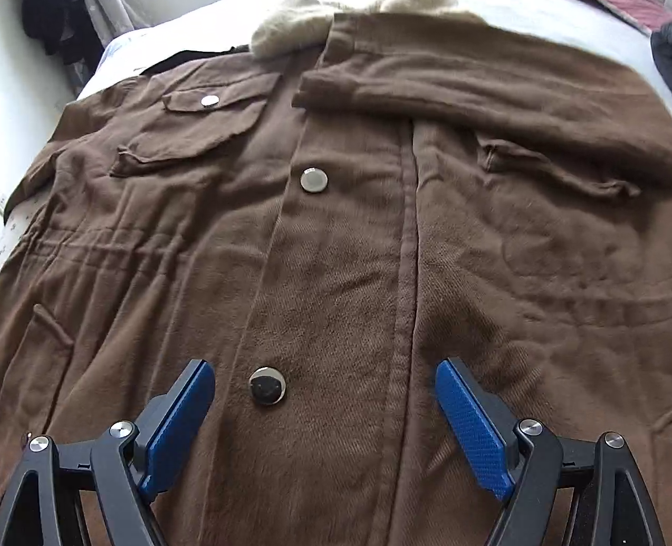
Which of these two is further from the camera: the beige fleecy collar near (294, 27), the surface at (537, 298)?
The beige fleecy collar near (294, 27).
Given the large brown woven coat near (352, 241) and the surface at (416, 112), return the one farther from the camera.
The surface at (416, 112).
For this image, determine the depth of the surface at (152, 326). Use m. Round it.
Approximately 0.14 metres.
